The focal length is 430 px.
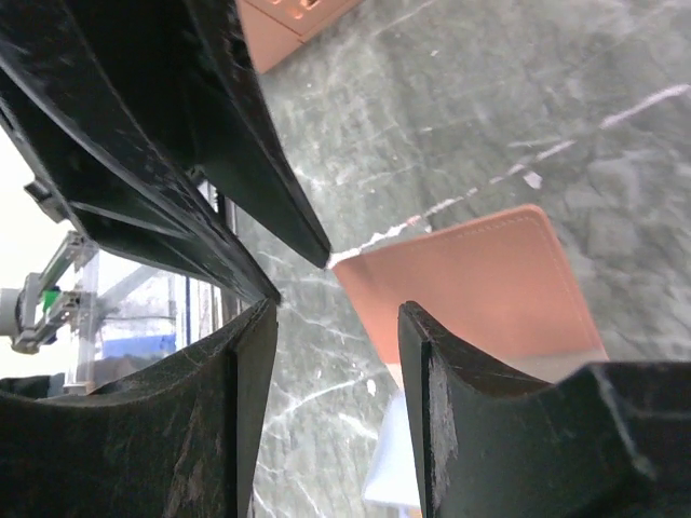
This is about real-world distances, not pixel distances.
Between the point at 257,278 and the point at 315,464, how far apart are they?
176mm

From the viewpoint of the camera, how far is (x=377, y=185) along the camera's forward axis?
26.6cm

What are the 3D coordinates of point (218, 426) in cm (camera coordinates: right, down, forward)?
(-2.7, 3.4, 8.4)

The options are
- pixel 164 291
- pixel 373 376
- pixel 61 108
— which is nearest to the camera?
pixel 61 108

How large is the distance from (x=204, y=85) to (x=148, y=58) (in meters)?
0.02

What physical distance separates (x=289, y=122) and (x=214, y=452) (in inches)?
12.04

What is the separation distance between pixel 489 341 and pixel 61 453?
0.508 feet

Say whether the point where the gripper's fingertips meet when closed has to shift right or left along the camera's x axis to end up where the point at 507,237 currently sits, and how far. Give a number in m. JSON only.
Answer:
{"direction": "right", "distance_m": 0.057}

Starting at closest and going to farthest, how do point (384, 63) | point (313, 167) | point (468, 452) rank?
point (468, 452), point (384, 63), point (313, 167)

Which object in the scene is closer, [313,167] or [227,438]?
[227,438]

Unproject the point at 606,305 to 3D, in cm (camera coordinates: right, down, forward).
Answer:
(10.0, 2.0, 16.7)

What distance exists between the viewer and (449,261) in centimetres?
16.6

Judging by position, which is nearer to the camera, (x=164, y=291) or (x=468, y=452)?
(x=468, y=452)

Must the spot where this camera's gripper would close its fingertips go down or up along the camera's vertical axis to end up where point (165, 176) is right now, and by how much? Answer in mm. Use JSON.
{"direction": "up", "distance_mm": 41}

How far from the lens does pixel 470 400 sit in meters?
0.06

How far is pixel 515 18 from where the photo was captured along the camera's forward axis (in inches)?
8.40

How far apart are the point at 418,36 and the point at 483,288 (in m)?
0.18

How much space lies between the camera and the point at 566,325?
152 millimetres

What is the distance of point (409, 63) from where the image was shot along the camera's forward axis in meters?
0.26

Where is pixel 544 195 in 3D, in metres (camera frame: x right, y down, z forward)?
(0.086, -0.027, 0.191)

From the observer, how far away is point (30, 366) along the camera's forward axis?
102.7 cm

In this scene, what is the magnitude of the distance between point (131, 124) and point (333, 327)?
183mm

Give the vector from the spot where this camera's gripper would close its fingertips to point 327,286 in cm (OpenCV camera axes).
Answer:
(-1.4, 0.4, 13.7)

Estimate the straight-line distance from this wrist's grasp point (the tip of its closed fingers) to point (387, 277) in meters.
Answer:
0.04

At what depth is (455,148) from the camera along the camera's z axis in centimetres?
22.9

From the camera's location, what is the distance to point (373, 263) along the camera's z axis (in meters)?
0.19

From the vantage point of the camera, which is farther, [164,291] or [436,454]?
[164,291]
